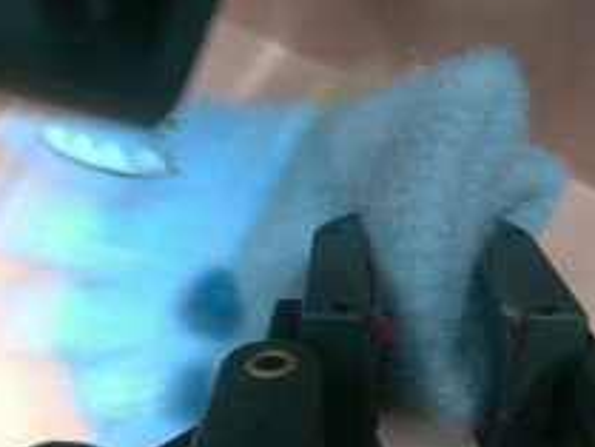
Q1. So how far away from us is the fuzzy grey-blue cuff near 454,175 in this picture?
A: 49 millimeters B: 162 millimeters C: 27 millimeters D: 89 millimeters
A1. D

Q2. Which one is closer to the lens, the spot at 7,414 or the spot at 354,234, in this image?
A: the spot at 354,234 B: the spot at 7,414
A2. A

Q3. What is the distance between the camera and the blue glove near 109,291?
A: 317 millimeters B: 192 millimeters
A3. B

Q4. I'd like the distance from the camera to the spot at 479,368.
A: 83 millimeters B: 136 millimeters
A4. A

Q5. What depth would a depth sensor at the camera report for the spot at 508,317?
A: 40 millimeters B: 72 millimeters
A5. B

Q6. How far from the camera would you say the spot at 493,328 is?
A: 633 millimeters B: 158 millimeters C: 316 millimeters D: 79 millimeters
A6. D

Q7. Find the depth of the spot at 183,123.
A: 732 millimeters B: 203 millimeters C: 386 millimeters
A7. B

